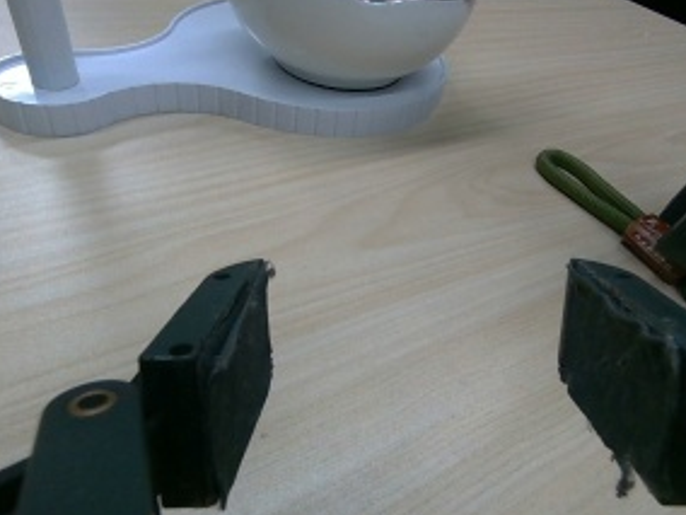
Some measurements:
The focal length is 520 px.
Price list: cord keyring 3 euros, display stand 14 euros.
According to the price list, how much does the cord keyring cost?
The cord keyring costs 3 euros.
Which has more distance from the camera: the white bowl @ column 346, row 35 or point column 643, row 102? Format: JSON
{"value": "point column 643, row 102"}
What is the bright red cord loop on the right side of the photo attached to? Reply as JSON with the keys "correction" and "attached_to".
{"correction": "The cord loop is green, not red.", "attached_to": "a brown leather-like piece"}
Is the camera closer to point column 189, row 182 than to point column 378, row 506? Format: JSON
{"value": false}
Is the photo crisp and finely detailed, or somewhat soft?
The photo is somewhat soft, with little fine detail.
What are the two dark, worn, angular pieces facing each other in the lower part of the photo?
They are the jaws of a gripper.
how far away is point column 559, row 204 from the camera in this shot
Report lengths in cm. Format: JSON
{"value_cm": 25.5}
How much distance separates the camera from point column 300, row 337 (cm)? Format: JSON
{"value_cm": 17.5}
